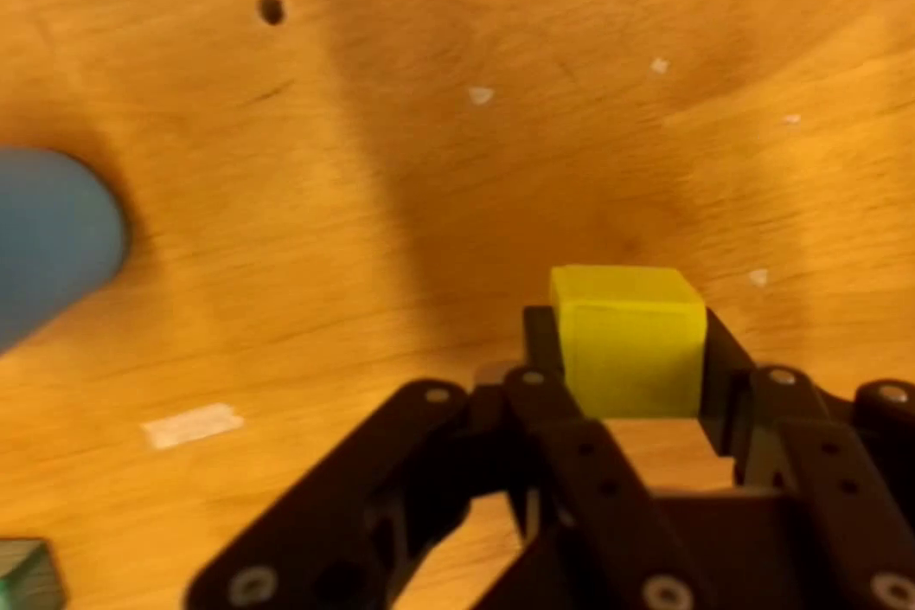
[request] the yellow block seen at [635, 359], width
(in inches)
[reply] 1.4 in
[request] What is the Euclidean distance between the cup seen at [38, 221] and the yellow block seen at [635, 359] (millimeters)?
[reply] 182 mm
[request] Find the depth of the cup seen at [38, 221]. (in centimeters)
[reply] 19.3 cm
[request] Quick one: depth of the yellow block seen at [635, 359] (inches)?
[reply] 5.9 in
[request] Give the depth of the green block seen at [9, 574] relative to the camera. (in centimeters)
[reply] 27.1 cm
